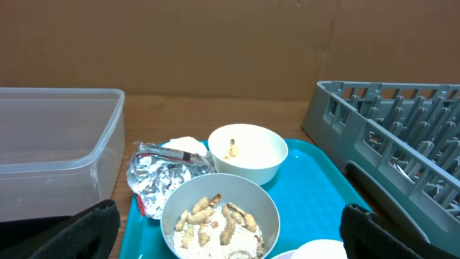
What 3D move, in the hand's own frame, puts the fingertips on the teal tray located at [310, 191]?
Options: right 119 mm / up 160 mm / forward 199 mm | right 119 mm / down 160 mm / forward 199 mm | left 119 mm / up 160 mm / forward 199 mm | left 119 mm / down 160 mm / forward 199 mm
right 119 mm / down 160 mm / forward 199 mm
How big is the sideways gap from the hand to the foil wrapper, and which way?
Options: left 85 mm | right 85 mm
left 85 mm
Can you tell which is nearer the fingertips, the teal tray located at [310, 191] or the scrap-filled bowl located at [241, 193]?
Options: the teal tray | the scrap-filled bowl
the scrap-filled bowl
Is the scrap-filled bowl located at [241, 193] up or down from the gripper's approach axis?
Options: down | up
down
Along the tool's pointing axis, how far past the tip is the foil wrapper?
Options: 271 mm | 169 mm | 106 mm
169 mm
